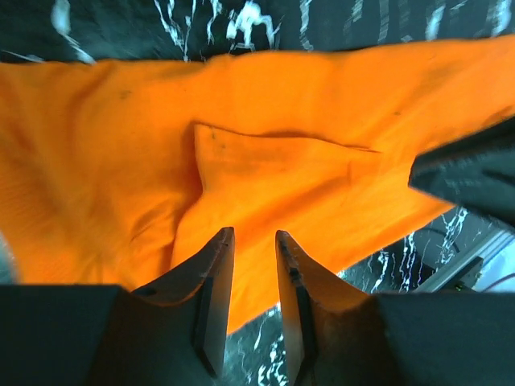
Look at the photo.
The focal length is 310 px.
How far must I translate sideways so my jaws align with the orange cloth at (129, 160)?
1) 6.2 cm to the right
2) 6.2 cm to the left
2)
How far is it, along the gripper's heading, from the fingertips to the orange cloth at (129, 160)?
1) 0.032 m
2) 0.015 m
1)
